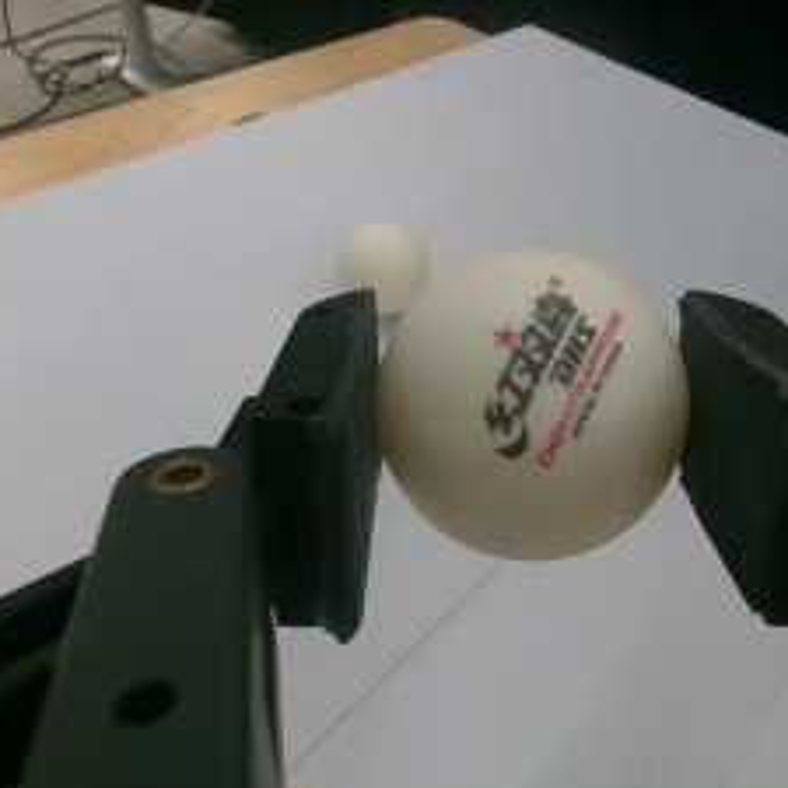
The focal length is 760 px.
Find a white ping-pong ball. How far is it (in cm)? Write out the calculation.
Location: (534, 372)
Opposite edges: (532, 253), (532, 558)
Apparent span = 558 - 253 = 305 px
Real span ~ 4.3 cm
Distance = focal length * real span / apparent span = 760 * 4.3 / 305 = 10.7 cm
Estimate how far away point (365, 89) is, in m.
0.50
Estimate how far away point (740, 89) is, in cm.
114.1
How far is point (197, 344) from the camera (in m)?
0.31
